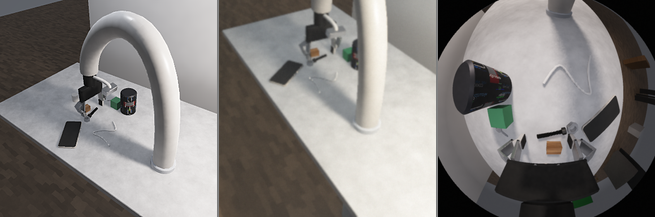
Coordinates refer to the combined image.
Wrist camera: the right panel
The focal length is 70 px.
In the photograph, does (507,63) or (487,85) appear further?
(507,63)

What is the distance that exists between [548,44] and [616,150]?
2572 mm

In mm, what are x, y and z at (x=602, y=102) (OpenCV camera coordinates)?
(156, -16, 162)

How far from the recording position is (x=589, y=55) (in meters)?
0.131

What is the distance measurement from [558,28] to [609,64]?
0.184 metres

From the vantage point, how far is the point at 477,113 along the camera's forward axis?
162mm

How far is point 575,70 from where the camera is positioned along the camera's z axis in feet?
0.474

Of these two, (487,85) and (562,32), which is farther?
(562,32)

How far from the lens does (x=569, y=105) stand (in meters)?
0.162

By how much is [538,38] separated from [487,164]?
79.3 centimetres

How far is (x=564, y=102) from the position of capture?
0.160 meters

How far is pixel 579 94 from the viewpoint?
157 mm

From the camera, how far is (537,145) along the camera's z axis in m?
0.184

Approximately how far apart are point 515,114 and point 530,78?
9.0 cm

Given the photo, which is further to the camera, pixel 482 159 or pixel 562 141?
pixel 482 159

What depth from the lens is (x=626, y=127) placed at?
3.215ft

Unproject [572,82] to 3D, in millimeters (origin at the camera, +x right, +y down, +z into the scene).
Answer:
(58, -58, 151)
